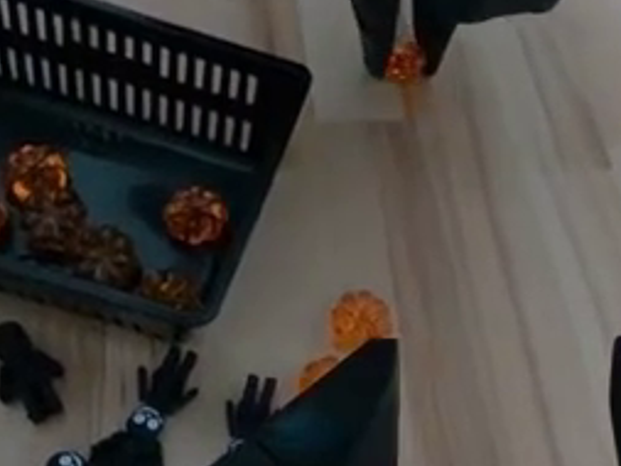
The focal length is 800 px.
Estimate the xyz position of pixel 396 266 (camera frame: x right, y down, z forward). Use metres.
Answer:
(0.035, 0.013, 0.321)

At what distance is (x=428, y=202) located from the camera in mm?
339

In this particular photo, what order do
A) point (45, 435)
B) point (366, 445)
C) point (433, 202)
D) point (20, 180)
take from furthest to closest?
point (433, 202) → point (20, 180) → point (45, 435) → point (366, 445)

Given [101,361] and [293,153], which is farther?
[293,153]

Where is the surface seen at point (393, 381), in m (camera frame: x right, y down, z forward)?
(0.010, 0.017, 0.092)

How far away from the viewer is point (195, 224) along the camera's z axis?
0.308m

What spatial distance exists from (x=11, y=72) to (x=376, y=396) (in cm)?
29.1

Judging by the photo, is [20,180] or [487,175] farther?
[487,175]

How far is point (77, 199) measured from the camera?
0.316 meters

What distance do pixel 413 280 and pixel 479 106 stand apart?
0.342ft

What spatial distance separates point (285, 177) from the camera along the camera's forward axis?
1.110 ft

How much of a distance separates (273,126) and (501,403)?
0.138m

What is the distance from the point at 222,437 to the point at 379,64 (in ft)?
0.602

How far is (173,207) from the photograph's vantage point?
0.309 m

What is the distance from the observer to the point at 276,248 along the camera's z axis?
320 mm

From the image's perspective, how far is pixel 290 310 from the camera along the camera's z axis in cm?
30.6

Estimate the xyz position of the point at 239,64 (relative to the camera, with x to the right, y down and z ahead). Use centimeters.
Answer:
(-2.5, -6.2, 30.3)

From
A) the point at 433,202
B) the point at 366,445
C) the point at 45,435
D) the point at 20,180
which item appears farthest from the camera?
the point at 433,202

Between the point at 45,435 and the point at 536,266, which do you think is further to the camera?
the point at 536,266

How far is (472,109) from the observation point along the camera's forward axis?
372mm

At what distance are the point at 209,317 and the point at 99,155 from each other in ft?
0.369

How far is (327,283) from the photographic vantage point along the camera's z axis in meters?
0.314

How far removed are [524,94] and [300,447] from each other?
1.105 ft
